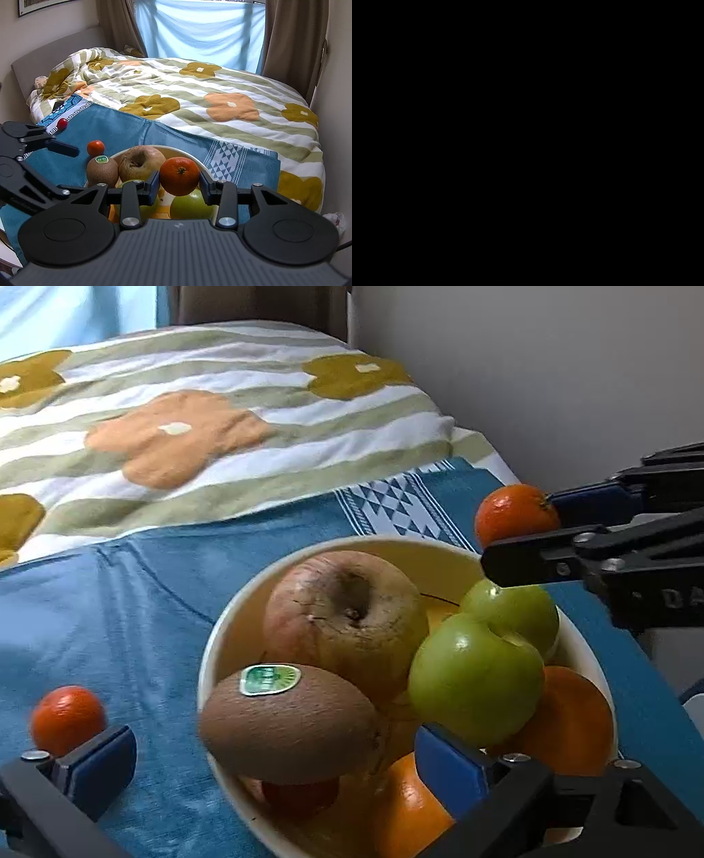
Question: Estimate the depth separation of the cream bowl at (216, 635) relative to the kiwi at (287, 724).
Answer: About 65 mm

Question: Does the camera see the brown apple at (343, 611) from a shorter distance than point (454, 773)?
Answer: Nope

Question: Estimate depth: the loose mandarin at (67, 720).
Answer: About 188 mm

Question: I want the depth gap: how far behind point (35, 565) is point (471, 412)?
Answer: About 799 mm

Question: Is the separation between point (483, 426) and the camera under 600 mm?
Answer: Nope

